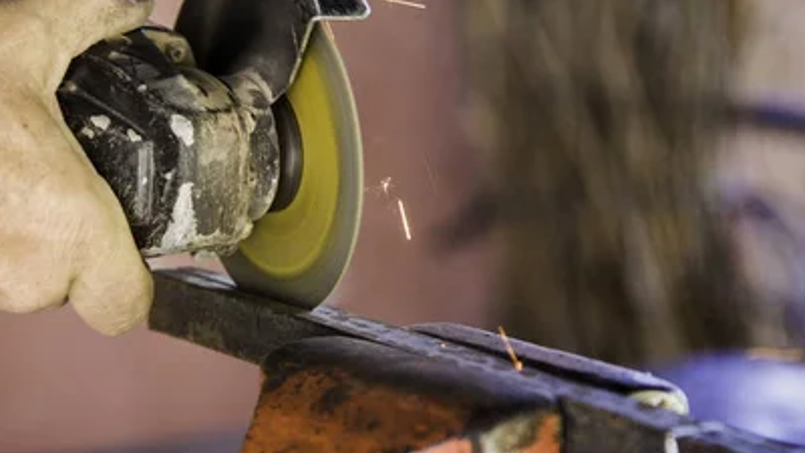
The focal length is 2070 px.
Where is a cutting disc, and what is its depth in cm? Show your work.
Position in the image: (320, 194)
Endpoints: (288, 303), (329, 29)
Span in pixels = √((329 − 288)² + (303 − 29)²) = 277 px
Real span ≈ 10.5 cm
Depth = focal length × real span ÷ span in pixels = 2070 × 10.5 ÷ 277 = 78.5 cm
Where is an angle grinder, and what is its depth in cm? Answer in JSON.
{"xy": [236, 121], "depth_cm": 75.5}
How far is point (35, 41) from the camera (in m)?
0.72
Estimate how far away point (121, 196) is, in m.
0.74
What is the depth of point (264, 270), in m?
0.81
